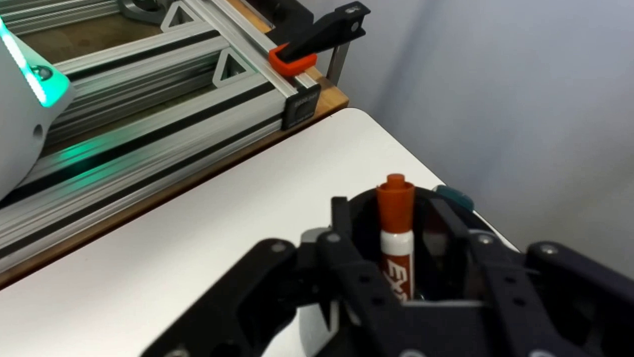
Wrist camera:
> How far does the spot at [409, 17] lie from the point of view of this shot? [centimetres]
93.4 cm
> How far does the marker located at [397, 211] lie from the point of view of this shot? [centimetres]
17.3 cm
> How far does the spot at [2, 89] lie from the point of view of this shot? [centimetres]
19.2 cm
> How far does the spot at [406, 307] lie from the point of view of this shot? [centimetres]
9.1 cm
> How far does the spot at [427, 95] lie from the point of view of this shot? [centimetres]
100.0 cm
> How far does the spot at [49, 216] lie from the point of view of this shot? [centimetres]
20.8 cm
